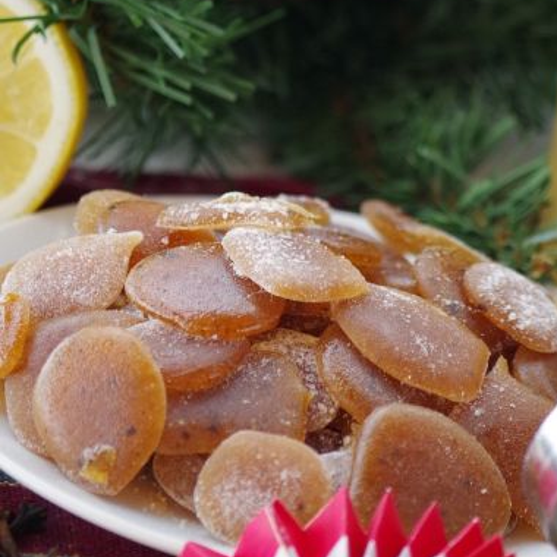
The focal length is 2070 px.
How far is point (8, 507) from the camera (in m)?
0.451
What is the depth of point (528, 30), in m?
0.650
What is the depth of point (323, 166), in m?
0.613
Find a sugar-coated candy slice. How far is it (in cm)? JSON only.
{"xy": [100, 408], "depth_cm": 42.5}
